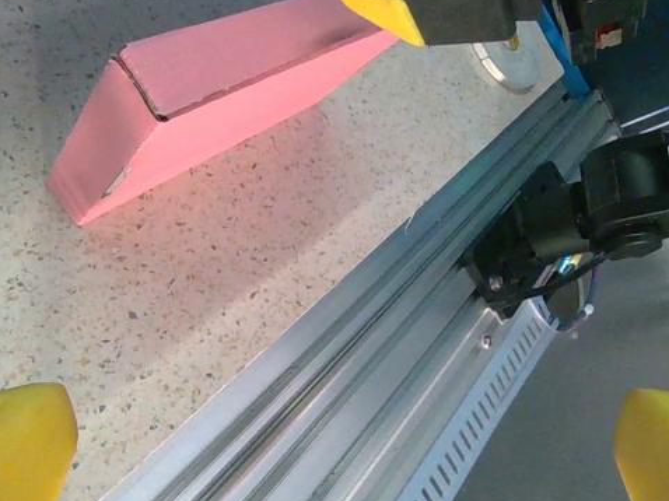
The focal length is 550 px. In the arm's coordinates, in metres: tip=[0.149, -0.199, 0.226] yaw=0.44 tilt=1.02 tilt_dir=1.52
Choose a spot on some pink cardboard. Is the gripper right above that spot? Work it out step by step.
Pink cardboard: at (184, 94)
Going straight down, the gripper lands at: (60, 421)
Error right in the picture: about -0.006 m (measured parallel to the ground, though from here the point appears right of the landing spot)
Error up in the picture: about 0.107 m
Picture right, in the arm's axes = (cos(yaw), sin(yaw)) = (cos(0.44), sin(0.44)) = (0.905, 0.426)
Picture up, in the arm's axes = (-sin(yaw), cos(yaw)) = (-0.426, 0.905)
Move = error right * picture right + error up * picture up = -0.006 * (0.905, 0.426) + 0.107 * (-0.426, 0.905) = (-0.051, 0.094) m
New position = tip + move = (0.149, -0.199) + (-0.051, 0.094) = (0.098, -0.105) m
Length of the move = sqrt((-0.051)^2 + 0.094^2) = 0.107 m
Lined up (within 0.02 m)? 0.107 >= 0.02, so no
